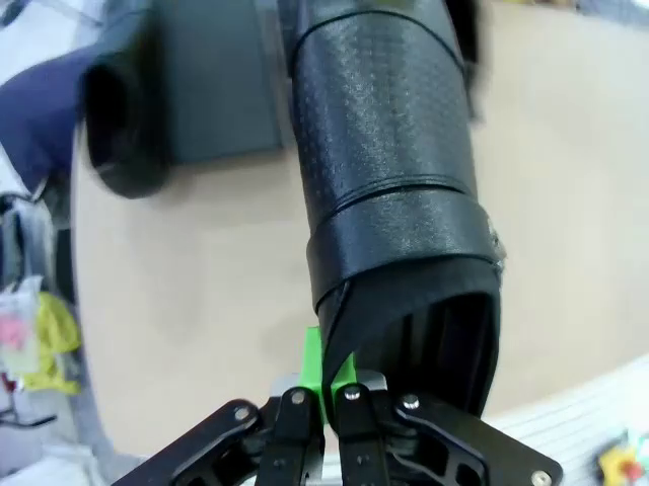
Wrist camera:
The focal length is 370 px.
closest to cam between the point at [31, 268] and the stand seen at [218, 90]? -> stand seen at [218, 90]
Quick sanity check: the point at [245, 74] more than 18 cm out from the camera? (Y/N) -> Y
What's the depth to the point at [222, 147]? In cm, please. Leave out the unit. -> 36.6
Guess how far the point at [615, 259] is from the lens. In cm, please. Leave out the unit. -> 41.6
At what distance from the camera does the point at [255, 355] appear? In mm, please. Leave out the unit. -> 404
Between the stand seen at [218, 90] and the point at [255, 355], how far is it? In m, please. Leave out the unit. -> 0.297
